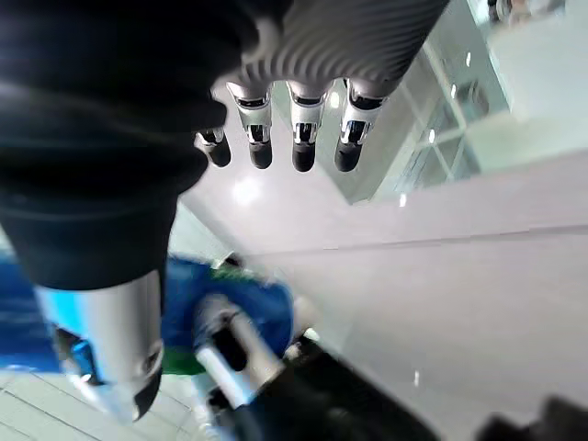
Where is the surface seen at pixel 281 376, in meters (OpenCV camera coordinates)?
(0.001, 0.107, 0.219)

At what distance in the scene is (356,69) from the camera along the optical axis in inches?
4.18

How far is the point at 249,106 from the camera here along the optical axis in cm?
16.5

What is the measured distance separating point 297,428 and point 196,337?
0.09 m

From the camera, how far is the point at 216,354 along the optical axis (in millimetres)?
192

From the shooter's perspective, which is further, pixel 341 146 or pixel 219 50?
pixel 341 146

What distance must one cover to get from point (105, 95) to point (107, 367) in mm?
81

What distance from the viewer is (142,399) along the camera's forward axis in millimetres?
117

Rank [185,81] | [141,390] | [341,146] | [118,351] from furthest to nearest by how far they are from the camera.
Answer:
[341,146]
[141,390]
[118,351]
[185,81]

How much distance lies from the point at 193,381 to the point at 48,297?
19.1cm

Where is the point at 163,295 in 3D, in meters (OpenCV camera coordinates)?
(-0.038, 0.020, 0.095)

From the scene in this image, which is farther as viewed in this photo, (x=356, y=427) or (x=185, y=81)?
(x=356, y=427)

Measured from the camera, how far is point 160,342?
10.4 centimetres

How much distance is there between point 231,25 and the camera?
0.211 ft

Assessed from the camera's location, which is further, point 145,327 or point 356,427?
point 356,427

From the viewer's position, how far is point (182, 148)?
0.07 metres

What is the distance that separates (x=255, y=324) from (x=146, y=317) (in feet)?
0.51

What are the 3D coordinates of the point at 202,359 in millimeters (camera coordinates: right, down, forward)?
(-52, 84, 194)

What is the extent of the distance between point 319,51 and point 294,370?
0.21 m

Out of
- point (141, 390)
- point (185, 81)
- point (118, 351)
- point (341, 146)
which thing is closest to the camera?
point (185, 81)

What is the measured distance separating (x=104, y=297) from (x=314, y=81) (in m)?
0.10

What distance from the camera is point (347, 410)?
0.706 feet

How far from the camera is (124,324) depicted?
81 mm
